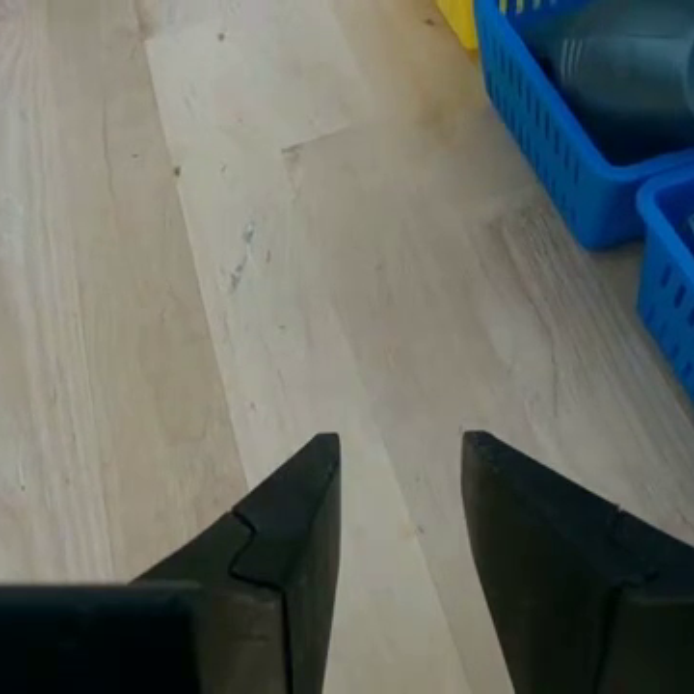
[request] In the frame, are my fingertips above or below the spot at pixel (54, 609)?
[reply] above
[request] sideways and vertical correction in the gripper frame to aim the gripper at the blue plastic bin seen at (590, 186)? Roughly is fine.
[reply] 0.06 meters right and 0.04 meters up
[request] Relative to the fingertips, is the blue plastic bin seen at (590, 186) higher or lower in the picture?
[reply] higher
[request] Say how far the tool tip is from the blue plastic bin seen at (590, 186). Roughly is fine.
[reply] roughly 0.12 meters
